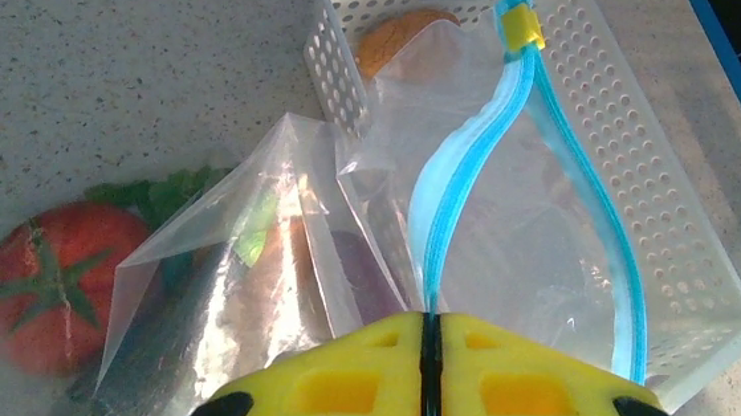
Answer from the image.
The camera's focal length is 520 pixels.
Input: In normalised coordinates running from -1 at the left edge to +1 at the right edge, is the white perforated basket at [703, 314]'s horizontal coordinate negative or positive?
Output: Positive
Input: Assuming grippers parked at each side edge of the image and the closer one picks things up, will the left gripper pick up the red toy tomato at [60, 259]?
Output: Yes
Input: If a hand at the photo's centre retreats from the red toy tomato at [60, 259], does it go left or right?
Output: Right
